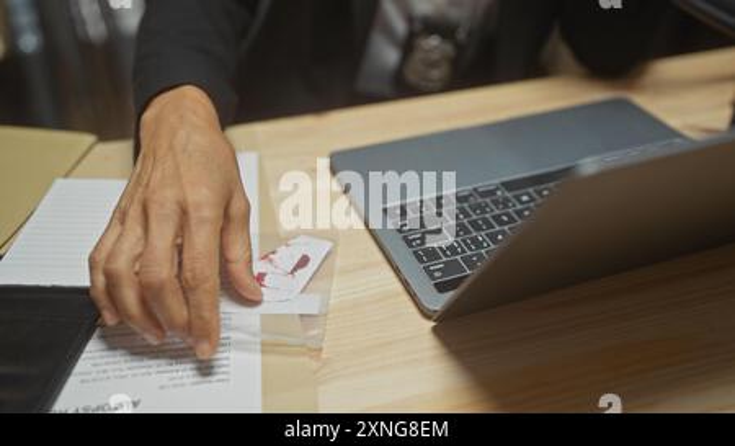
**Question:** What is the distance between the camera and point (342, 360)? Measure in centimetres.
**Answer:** 75.8 centimetres.

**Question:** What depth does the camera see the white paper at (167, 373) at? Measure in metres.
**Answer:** It's about 0.734 metres away.

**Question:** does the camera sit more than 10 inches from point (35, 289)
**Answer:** Yes

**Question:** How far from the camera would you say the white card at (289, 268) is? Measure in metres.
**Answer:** Maybe 0.815 metres.

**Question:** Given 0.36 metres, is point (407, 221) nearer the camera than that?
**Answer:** No

